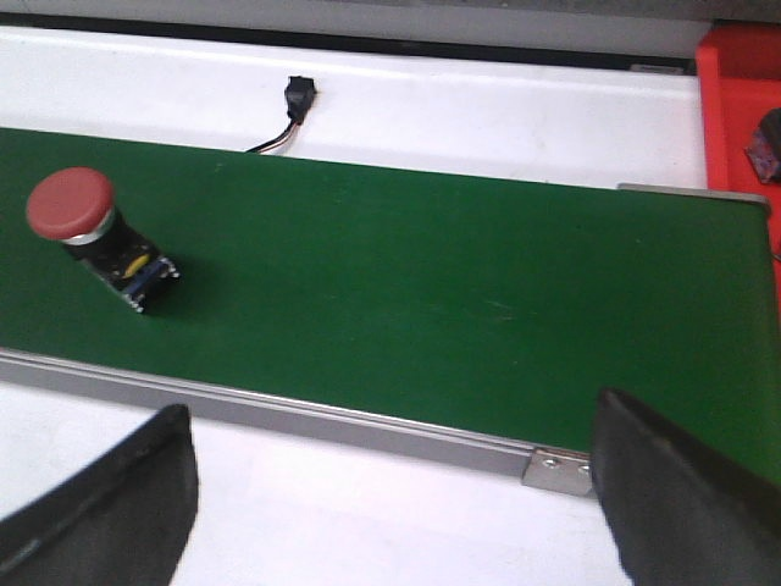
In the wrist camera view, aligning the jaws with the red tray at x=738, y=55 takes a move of 9.7 inches to the right and 2.7 inches up.
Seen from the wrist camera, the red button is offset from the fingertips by 5.4 inches to the left.
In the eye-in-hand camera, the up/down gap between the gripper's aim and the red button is 0.4 inches up.
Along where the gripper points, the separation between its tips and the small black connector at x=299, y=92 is 15.5 inches.
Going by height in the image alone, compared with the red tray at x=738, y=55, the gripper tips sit lower.
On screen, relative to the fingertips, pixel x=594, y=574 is lower.
